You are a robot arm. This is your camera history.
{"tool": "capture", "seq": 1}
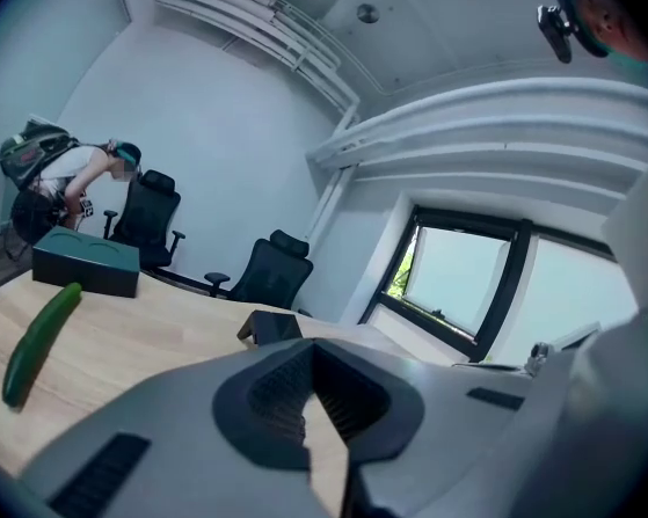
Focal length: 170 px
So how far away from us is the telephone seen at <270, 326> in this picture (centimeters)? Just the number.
32.9

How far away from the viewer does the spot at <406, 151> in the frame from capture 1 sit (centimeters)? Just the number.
105.1

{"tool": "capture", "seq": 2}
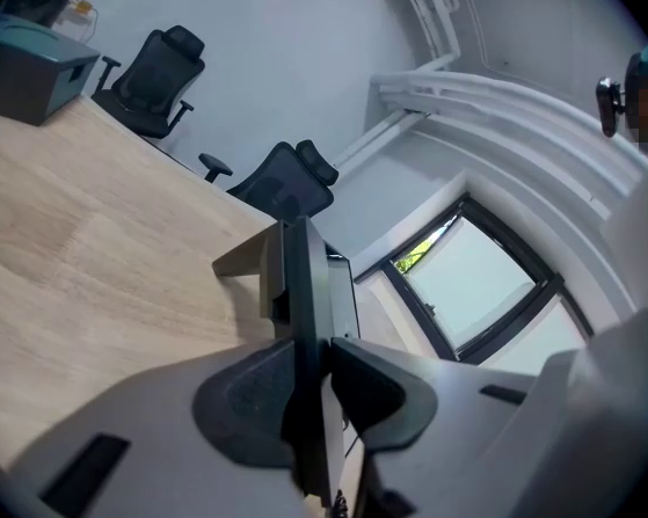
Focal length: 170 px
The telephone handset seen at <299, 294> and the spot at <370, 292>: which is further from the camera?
spot at <370, 292>

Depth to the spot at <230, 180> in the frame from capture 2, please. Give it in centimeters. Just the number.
137.6

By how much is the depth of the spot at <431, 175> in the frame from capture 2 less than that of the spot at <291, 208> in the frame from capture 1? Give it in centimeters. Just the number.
84.5

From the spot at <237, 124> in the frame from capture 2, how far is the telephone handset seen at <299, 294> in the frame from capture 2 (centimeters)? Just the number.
161.0

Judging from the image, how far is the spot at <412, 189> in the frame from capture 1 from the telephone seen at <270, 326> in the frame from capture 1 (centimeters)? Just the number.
135.9

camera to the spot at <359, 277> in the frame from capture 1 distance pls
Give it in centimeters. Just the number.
131.9

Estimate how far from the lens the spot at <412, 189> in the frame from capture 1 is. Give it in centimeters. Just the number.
122.0

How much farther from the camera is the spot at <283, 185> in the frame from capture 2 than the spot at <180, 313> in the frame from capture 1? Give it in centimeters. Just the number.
62.6

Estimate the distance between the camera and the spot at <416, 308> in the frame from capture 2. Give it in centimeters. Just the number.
104.8

